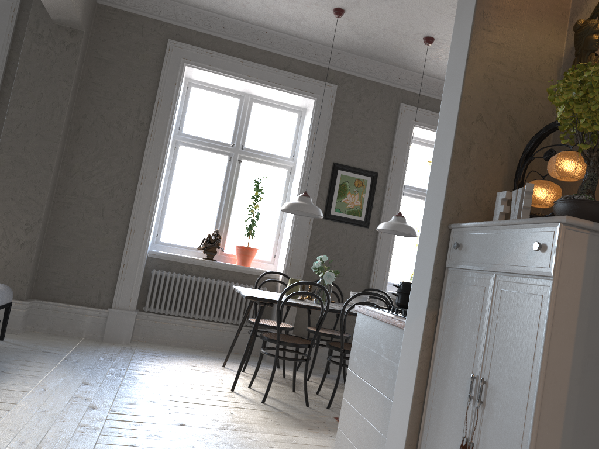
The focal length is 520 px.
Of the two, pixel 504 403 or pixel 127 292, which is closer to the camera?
pixel 504 403

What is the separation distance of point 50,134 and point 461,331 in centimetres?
419

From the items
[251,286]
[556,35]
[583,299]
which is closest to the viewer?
[583,299]

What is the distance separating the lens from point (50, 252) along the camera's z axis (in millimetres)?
4774

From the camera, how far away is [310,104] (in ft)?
18.6

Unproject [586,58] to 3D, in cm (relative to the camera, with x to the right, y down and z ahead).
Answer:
(108, -68, 211)

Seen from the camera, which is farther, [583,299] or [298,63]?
[298,63]

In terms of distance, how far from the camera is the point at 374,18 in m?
4.63

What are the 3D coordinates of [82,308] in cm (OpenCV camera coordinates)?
(-222, 78, 479)

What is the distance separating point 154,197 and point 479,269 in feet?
12.7

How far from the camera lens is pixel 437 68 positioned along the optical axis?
17.8 feet

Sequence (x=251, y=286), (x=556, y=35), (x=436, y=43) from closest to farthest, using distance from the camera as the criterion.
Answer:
1. (x=556, y=35)
2. (x=436, y=43)
3. (x=251, y=286)

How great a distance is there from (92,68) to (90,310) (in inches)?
90.0

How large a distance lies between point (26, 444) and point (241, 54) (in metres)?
4.06

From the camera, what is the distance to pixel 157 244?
5.40m

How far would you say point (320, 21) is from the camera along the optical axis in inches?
192

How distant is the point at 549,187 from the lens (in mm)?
1925

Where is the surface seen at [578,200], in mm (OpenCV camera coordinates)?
(789, -73, 1595)

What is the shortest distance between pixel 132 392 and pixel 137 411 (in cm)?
39

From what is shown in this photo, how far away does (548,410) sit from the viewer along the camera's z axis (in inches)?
56.8

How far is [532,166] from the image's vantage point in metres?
2.22

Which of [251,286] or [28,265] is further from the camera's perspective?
[251,286]

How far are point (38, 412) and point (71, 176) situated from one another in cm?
266
